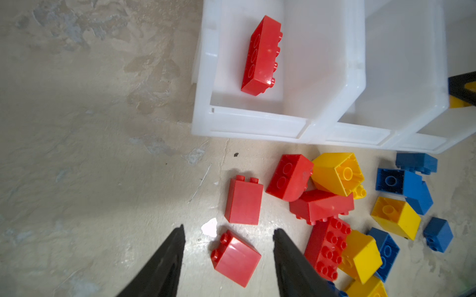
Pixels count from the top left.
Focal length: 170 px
Question: Give the straight-line distance between the red lego located at (263, 51) and the tool tip.
Answer: 153 mm

Question: In which lateral direction, left or right, does the blue brick located at (389, 250) sit relative to the gripper?
Answer: Right

Question: Operator here: in the gripper camera, should I jog up or down to aim at the blue brick located at (389, 250)?
Answer: Down

Question: how far do the fingers have to go forward to get to the blue brick located at (389, 250)
Answer: 71 mm

